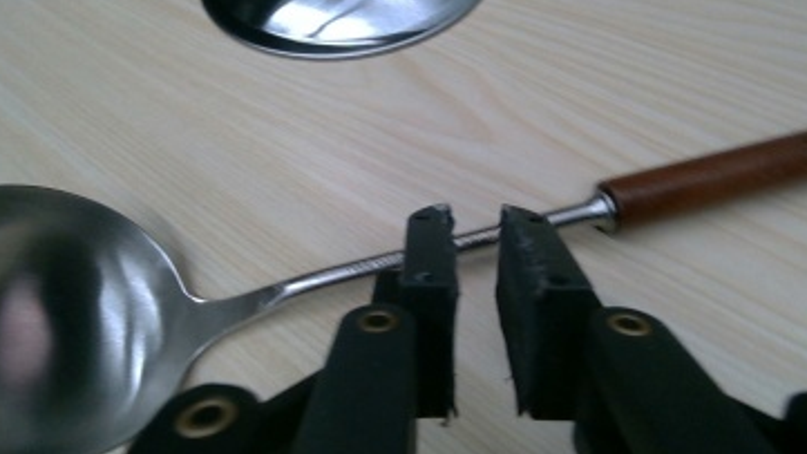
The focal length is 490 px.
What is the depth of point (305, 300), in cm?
15.0
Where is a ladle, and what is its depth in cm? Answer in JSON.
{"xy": [83, 327], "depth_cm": 14.2}
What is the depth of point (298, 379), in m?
0.138
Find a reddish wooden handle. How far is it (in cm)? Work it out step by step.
Pixel: (662, 191)
Edges: (749, 146), (759, 187)
Apparent size = √((759 - 749)² + (187 - 146)²) = 42 px
True size ≈ 1.4 cm
Depth = focal length · true size / apparent size = 490 · 1.4 / 42 = 16.3 cm
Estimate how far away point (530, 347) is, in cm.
7.5
